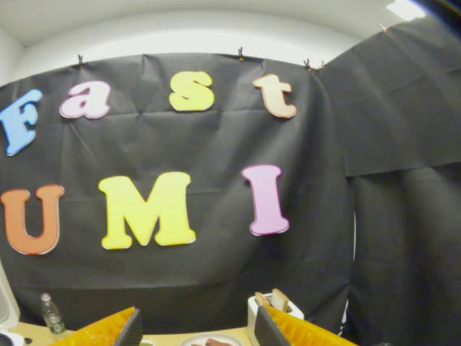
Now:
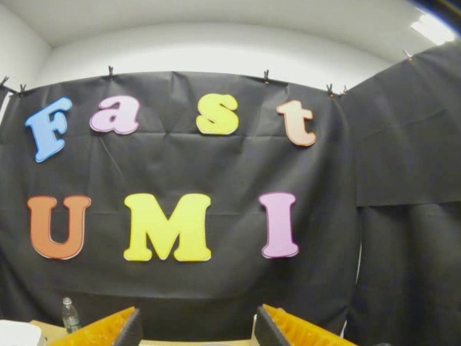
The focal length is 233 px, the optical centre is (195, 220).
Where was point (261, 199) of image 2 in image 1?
[244, 172]
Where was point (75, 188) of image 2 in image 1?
[48, 178]
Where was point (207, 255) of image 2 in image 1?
[191, 237]
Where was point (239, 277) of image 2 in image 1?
[228, 258]
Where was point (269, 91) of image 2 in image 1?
[245, 67]
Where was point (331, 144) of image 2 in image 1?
[313, 115]
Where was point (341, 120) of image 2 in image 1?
[321, 93]
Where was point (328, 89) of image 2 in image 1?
[305, 64]
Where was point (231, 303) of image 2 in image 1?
[222, 288]
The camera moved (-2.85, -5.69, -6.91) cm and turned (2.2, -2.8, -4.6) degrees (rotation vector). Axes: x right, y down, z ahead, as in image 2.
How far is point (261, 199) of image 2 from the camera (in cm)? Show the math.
In image 1: (244, 172)
Lens distortion: too large to triangulate
Estimated depth ≈ 98.6 cm
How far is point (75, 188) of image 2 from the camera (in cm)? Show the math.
In image 1: (48, 178)
Lens distortion: too large to triangulate
Estimated depth ≈ 89.5 cm
